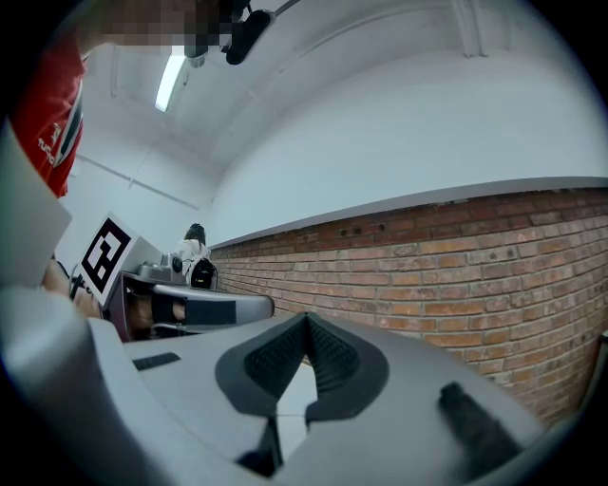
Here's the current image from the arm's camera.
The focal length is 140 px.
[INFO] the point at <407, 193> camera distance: 46 cm
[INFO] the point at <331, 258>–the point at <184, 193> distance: 282 cm
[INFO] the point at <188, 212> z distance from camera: 207 cm
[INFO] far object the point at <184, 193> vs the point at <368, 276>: The point at <184, 193>
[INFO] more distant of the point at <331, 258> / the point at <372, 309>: The point at <331, 258>
